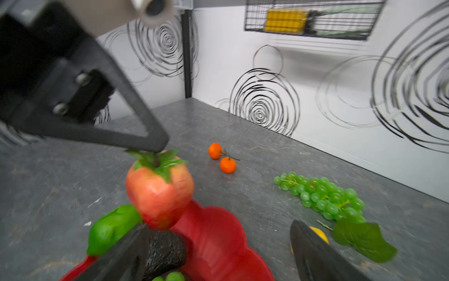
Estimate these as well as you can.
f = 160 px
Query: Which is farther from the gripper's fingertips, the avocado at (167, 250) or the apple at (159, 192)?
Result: the avocado
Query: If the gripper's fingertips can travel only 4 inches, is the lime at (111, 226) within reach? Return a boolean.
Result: false
